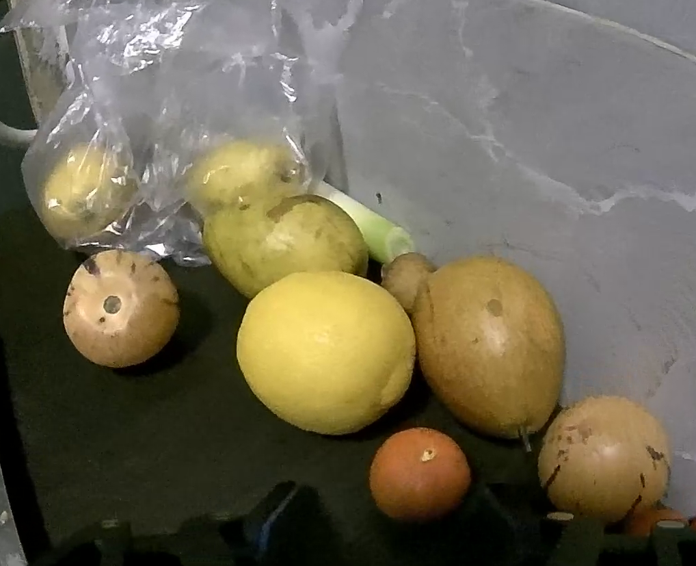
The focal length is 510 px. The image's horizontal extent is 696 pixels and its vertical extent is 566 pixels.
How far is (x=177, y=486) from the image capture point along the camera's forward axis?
165 mm

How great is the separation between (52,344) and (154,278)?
77mm

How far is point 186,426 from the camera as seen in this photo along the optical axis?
18.4cm

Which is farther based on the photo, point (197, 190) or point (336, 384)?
point (197, 190)

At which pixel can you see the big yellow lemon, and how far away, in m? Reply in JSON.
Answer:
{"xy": [327, 352], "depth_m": 0.153}

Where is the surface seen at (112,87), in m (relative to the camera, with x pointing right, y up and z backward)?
(-0.115, 0.099, -0.216)

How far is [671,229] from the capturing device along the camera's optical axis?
12.5 centimetres

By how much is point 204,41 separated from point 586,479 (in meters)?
0.23

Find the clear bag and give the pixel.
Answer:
[148,103]

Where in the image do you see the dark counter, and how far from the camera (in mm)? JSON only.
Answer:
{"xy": [113, 431], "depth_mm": 182}

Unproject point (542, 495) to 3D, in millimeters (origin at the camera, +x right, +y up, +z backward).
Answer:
(68, -73, -156)

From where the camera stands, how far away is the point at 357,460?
17.3 centimetres

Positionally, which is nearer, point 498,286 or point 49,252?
point 498,286

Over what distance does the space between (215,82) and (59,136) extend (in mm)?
97

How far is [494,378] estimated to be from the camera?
5.94 inches

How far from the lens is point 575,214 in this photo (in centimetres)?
15.5

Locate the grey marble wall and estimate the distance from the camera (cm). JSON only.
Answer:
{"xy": [592, 137], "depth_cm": 13.8}

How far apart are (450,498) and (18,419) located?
186 millimetres

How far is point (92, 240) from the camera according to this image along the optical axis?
0.814 ft

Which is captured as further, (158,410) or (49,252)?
(49,252)

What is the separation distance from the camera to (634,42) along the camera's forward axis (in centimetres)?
11.2
